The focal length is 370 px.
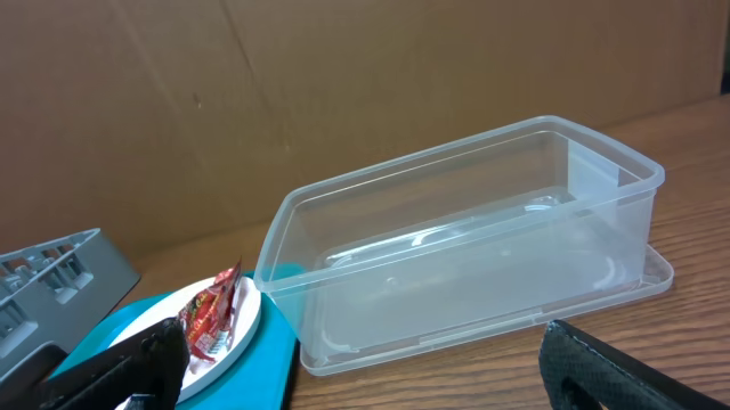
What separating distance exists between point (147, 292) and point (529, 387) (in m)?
0.54

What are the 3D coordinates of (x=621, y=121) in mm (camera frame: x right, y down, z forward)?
(404, -128, 571)

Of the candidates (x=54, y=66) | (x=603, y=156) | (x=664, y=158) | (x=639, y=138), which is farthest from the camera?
(x=54, y=66)

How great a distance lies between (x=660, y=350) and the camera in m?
0.25

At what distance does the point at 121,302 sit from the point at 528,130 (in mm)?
616

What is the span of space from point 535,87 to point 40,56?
73.7 cm

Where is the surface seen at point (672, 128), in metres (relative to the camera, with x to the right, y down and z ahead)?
(0.429, -0.104, 0.507)

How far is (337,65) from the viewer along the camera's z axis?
54.1 cm

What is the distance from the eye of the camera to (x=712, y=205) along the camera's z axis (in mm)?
353

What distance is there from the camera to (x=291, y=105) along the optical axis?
1.868ft

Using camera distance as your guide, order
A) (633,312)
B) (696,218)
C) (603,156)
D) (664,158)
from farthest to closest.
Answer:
(664,158) → (696,218) → (603,156) → (633,312)

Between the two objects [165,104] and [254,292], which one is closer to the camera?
[254,292]

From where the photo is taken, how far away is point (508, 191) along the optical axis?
17.42 inches

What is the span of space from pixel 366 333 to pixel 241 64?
0.43m

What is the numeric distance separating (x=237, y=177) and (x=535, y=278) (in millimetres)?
497

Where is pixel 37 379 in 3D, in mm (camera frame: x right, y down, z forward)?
(-385, 209, 435)

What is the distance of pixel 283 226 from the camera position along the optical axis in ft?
1.24

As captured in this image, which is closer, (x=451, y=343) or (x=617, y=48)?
(x=451, y=343)

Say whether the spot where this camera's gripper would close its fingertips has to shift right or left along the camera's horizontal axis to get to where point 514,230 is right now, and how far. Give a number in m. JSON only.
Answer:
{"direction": "right", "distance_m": 0.106}

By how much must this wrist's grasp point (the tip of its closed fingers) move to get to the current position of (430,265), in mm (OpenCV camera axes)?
(51, 11, 177)

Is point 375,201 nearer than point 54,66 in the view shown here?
Yes

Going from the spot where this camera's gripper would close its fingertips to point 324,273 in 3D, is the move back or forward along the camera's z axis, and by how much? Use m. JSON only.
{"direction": "forward", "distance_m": 0.176}

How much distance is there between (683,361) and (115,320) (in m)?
0.60

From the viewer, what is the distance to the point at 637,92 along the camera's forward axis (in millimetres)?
552

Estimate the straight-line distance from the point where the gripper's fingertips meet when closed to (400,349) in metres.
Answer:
0.24

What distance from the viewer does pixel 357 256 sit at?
45.4 cm

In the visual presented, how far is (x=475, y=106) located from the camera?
0.56 meters
